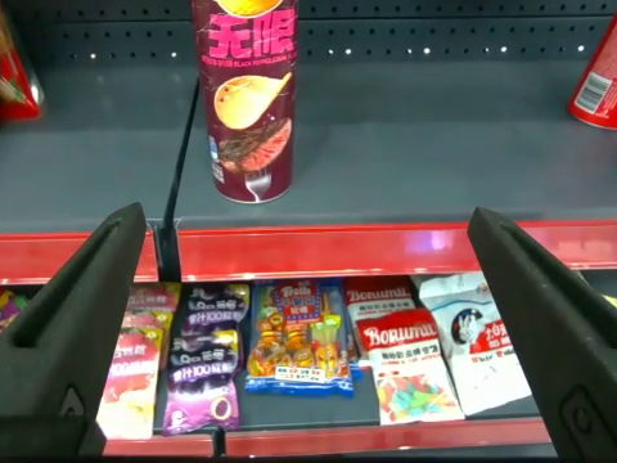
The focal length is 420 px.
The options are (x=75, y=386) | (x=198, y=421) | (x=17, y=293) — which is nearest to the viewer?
(x=75, y=386)

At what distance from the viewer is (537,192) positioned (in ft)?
1.157

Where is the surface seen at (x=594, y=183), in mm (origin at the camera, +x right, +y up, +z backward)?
(237, 40, -367)

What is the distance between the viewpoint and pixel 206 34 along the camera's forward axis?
0.241m

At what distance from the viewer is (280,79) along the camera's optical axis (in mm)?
267

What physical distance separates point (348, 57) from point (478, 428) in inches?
22.21

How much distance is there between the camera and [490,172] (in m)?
0.370

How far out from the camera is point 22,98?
40.5cm

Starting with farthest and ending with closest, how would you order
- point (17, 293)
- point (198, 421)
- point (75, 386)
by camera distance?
point (17, 293) → point (198, 421) → point (75, 386)

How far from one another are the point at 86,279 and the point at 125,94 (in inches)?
16.70

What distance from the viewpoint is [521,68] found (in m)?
0.536

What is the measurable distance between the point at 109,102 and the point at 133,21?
4.81 inches

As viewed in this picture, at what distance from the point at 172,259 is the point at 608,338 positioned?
0.274 m

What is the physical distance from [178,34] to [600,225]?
0.475m

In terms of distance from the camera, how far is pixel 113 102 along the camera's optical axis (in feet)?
1.436

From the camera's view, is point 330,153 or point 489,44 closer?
point 330,153

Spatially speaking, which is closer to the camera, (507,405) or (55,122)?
(55,122)

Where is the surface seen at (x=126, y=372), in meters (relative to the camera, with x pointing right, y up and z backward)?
(-0.278, -0.215, -0.615)

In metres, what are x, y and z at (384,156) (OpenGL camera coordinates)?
(0.067, 0.067, -0.381)

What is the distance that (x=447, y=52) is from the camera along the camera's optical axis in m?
0.542

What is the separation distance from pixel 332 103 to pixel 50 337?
1.365 feet

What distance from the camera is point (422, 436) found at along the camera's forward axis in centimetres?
63.1

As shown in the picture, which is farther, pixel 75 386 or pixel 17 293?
pixel 17 293
